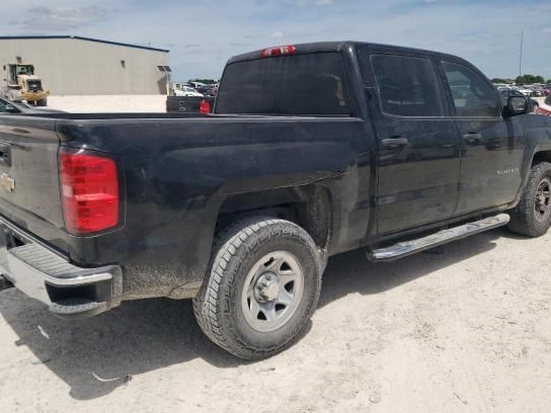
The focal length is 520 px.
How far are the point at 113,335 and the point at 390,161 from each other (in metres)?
2.31

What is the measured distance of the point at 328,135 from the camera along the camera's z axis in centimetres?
340

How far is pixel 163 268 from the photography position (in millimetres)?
2749

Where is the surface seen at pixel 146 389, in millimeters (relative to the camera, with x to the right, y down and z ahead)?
(-729, 1032, 2922)

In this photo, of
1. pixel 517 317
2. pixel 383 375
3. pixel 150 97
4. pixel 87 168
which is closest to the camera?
pixel 87 168

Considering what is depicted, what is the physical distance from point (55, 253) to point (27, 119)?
2.34 ft

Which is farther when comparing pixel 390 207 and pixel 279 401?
pixel 390 207

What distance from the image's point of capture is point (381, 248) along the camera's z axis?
402 cm

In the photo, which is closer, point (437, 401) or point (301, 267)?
point (437, 401)

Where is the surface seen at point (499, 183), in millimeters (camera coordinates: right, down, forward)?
(2171, -221, 4987)

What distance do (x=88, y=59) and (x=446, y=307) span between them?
66.1 meters

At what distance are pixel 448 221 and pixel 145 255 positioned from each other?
9.63 ft

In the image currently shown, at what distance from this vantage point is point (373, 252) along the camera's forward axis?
3876 millimetres

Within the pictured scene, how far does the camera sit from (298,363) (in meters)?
3.20

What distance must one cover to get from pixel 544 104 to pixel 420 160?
7.00m

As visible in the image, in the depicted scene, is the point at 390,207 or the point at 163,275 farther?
the point at 390,207

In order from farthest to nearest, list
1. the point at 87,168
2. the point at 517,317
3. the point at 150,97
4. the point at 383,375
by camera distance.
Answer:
the point at 150,97 → the point at 517,317 → the point at 383,375 → the point at 87,168

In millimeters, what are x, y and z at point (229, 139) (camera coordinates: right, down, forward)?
(-257, -376, 2873)

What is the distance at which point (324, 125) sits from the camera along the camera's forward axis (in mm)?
3385

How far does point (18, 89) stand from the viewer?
37.6 m

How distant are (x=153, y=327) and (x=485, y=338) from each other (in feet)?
7.52

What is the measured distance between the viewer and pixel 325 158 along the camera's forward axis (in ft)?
11.0

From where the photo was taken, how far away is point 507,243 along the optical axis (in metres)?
5.67
